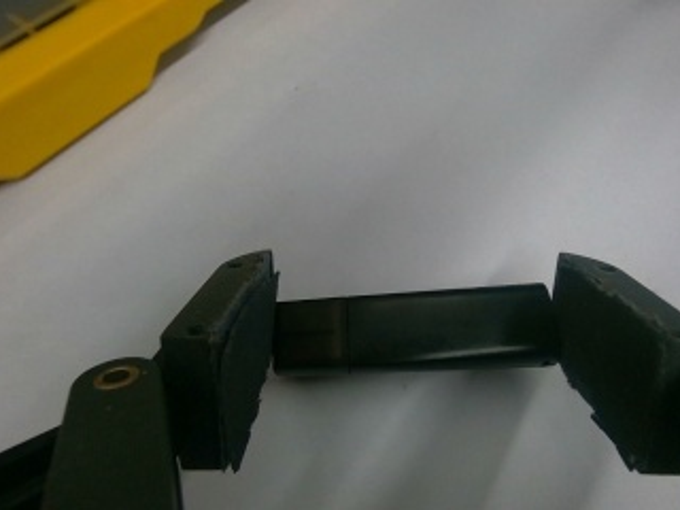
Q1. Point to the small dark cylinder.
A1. column 413, row 330

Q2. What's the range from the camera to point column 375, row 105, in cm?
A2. 15.7 centimeters

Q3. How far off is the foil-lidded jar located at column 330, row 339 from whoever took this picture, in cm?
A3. I can't find the foil-lidded jar in this picture.

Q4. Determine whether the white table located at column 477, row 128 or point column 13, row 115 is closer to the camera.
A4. point column 13, row 115

